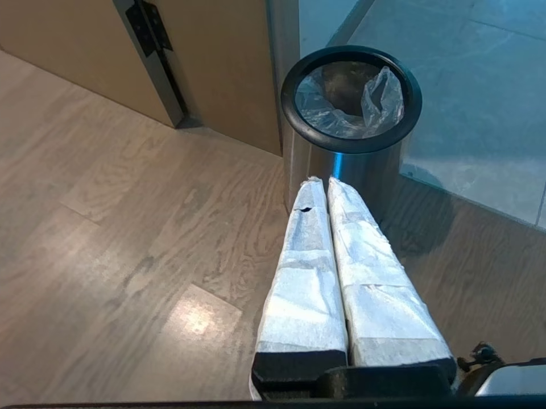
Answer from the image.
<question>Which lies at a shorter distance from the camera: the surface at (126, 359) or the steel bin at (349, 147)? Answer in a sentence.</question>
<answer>Comparing the surface at (126, 359) with the steel bin at (349, 147), the nearer to the camera is the steel bin at (349, 147).</answer>
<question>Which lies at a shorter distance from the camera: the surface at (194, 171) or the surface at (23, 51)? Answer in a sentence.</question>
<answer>Comparing the surface at (194, 171) with the surface at (23, 51), the nearer to the camera is the surface at (194, 171).</answer>
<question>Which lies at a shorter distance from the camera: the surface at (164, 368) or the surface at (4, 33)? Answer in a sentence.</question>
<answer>Comparing the surface at (164, 368) with the surface at (4, 33), the nearer to the camera is the surface at (164, 368).</answer>
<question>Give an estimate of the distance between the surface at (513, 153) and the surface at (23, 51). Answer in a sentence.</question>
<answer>Going straight from the surface at (513, 153) to the surface at (23, 51) covers 53.4 inches.</answer>
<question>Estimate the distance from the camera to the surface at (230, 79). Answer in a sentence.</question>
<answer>From the viewpoint of this photo, the surface at (230, 79) is 29.4 inches away.</answer>
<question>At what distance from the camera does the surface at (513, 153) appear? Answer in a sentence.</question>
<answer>The distance between the lens and the surface at (513, 153) is 33.3 inches.</answer>
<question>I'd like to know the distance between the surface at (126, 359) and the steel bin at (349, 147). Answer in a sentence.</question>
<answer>The straight-line distance between the surface at (126, 359) and the steel bin at (349, 147) is 22.3 inches.</answer>
